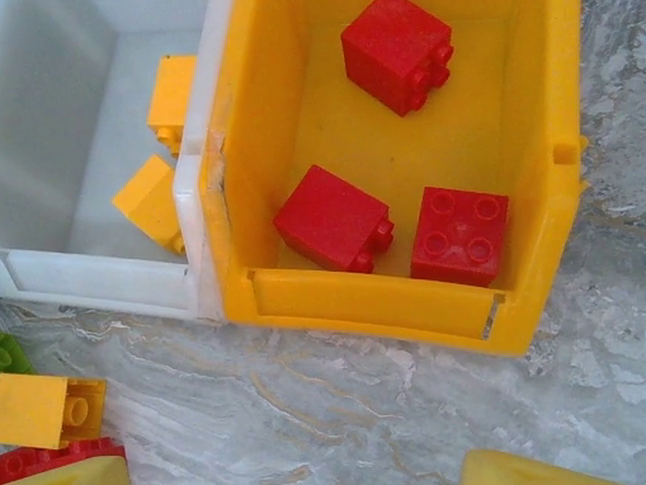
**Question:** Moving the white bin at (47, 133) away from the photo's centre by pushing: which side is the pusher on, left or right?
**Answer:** right

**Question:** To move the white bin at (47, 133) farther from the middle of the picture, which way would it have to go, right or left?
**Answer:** left

